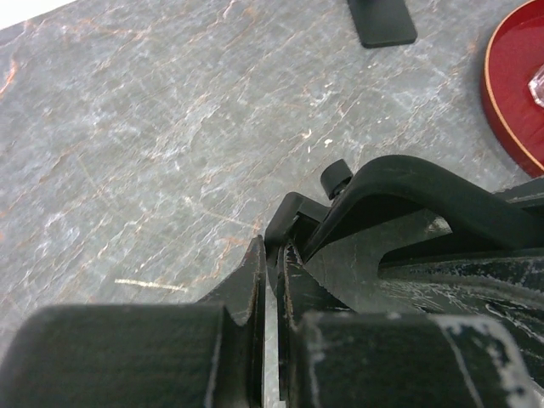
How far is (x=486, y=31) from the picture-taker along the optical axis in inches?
16.47

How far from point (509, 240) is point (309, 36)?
0.41 meters

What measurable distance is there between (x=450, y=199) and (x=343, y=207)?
0.03 metres

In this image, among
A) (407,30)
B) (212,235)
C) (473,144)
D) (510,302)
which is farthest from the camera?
(407,30)

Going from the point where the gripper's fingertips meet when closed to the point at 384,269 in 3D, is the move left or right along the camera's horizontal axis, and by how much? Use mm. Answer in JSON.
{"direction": "right", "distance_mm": 38}

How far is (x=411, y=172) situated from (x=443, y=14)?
464mm

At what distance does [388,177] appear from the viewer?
7.8cm

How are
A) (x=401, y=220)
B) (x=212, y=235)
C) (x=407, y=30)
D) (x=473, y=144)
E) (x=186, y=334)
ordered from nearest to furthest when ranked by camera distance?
(x=186, y=334) → (x=401, y=220) → (x=212, y=235) → (x=473, y=144) → (x=407, y=30)

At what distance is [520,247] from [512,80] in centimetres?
42.1

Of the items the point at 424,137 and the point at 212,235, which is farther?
the point at 424,137

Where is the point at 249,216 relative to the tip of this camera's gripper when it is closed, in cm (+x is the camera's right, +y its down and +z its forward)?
(-2.6, -0.8, 18.5)

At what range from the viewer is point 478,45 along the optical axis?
0.41 meters

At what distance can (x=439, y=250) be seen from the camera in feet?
0.30

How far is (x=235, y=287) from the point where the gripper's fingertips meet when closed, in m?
0.06

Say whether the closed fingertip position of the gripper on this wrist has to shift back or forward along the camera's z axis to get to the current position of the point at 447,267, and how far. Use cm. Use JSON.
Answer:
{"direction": "back", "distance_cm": 6.3}

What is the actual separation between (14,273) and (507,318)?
387 millimetres

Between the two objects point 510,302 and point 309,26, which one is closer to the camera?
point 510,302

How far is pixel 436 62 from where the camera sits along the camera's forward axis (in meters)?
0.40

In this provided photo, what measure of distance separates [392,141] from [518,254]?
0.31m

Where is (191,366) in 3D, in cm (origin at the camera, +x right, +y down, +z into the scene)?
(-0.8, 1.5, 3.1)

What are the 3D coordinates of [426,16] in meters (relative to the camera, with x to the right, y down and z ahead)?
(0.193, -0.245, 0.427)

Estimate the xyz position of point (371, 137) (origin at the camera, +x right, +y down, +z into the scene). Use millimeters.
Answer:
(104, -75, 366)

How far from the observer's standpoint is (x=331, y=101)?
0.38 m

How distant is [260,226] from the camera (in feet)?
1.08

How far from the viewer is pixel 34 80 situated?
1.281ft

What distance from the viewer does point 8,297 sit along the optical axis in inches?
12.07
